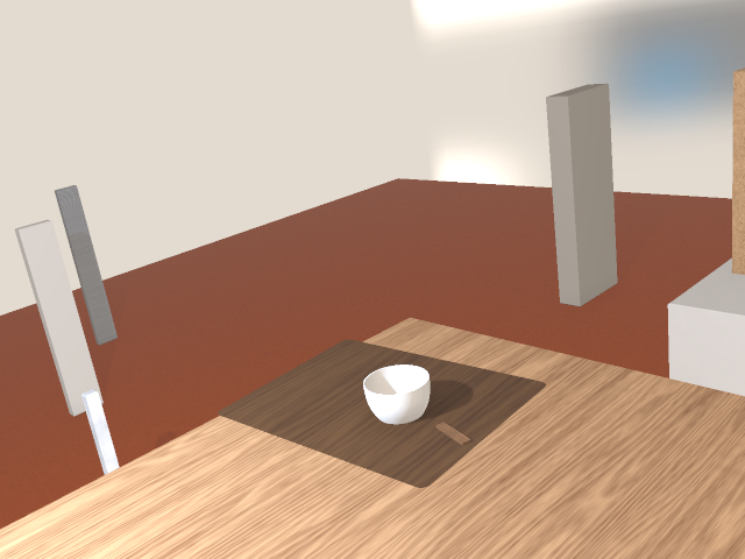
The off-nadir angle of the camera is 72 degrees.
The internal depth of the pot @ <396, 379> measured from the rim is 2.1 in.
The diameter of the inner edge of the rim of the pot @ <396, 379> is 3.9 in.
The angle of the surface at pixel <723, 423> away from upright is 90 degrees.
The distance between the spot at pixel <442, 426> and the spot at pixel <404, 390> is 4.9 in.
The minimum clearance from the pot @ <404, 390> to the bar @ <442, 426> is 1.4 in.
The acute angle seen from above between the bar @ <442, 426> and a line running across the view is 60 degrees.
